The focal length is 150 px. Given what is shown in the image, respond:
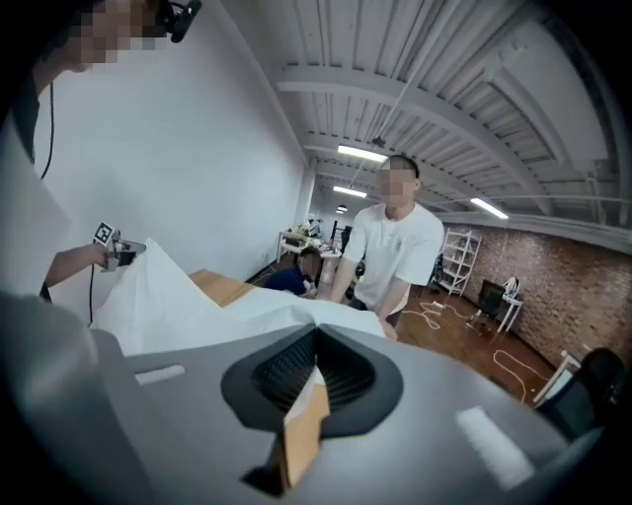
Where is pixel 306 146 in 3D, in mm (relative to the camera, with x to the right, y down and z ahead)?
(-223, -2240, 2763)

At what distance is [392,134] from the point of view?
2.046 meters

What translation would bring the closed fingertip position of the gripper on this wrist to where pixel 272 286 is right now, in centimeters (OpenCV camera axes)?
(-44.2, 29.6, 131.8)

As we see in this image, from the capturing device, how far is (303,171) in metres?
3.915

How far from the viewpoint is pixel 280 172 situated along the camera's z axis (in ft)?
8.160

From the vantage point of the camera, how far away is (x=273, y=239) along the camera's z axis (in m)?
2.994

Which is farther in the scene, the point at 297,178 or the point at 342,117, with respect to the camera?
the point at 297,178

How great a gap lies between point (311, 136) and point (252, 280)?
313.1cm

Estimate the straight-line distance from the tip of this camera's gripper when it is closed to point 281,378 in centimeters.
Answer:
4.4

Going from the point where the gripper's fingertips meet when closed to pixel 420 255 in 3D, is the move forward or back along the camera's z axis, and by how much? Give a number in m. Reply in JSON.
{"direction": "forward", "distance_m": 0.485}

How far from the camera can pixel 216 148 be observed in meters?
0.996

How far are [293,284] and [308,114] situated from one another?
2769 mm

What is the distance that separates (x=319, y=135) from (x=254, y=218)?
7.486ft

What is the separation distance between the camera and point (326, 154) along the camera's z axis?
143.05 inches

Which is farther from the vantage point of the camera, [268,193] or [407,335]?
[268,193]

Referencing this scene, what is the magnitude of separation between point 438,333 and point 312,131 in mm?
4449

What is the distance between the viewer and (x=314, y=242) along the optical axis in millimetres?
2169

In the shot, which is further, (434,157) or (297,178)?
(297,178)

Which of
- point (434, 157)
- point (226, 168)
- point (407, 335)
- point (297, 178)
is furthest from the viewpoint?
point (297, 178)

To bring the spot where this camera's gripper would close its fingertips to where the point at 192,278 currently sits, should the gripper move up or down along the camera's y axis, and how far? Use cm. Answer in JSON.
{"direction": "down", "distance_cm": 10.5}

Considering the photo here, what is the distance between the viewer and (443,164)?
2.274 meters

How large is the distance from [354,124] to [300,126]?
1.018 meters

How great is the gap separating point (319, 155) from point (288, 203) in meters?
1.785

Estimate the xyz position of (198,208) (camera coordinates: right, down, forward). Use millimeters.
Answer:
(-1011, -369, 1048)

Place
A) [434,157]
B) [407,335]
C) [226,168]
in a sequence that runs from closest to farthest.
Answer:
[226,168]
[407,335]
[434,157]

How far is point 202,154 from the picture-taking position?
34.87 inches

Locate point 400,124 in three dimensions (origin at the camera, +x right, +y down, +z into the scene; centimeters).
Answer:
(130.9, -200.0, 172.2)
